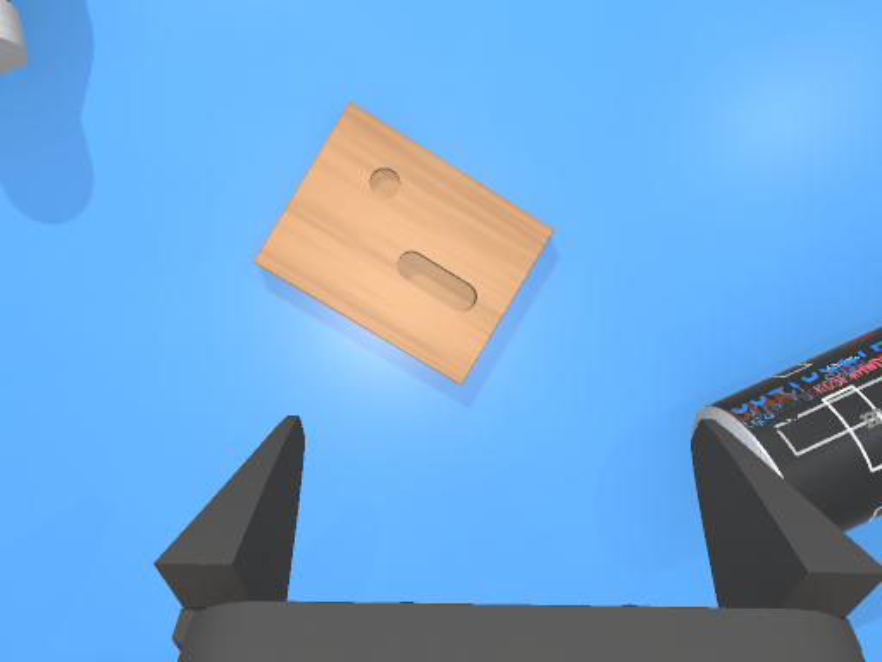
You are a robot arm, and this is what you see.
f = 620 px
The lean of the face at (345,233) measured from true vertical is 90 degrees.
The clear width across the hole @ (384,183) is 1.1 cm.
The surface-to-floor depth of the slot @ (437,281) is 0.7 cm.
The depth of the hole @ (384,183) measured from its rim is 0.3 cm.
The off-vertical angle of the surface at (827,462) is 75 degrees.
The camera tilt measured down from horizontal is 85 degrees.
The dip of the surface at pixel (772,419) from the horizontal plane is 54 degrees.
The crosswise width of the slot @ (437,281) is 1.0 cm.
